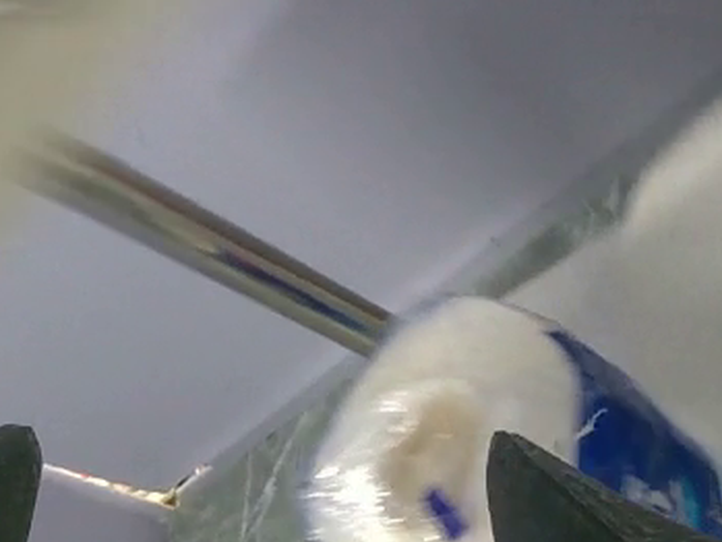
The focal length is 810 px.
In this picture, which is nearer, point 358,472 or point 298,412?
point 358,472

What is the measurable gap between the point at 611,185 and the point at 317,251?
18.0 cm

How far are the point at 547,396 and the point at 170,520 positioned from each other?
530mm

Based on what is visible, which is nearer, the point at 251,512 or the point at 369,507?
the point at 369,507

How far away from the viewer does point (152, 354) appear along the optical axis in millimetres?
566

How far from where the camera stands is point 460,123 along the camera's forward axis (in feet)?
1.56

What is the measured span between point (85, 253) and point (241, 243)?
0.21 meters

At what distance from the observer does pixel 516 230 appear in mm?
523

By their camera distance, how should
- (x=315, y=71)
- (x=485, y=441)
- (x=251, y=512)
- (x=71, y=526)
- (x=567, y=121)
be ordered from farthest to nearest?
(x=71, y=526) > (x=251, y=512) > (x=567, y=121) > (x=315, y=71) > (x=485, y=441)

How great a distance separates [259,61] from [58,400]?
31.2 centimetres

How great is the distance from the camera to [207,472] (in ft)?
2.15

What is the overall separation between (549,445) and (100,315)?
0.39 meters

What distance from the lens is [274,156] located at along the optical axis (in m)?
0.47

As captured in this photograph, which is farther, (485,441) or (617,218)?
(617,218)

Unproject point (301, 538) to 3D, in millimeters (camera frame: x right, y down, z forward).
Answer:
(-40, 180, 530)

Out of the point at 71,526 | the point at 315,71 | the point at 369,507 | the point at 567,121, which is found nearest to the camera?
the point at 369,507

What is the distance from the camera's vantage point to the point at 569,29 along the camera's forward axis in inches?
17.53

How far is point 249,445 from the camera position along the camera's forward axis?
625 mm

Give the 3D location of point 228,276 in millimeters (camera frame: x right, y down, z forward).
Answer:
(-54, 2, 326)

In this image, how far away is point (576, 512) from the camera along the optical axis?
0.356 feet

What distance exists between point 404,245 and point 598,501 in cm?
42.9

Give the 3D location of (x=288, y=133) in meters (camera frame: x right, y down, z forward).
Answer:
(-0.042, -0.076, 0.463)

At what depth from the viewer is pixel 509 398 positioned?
8.72 inches
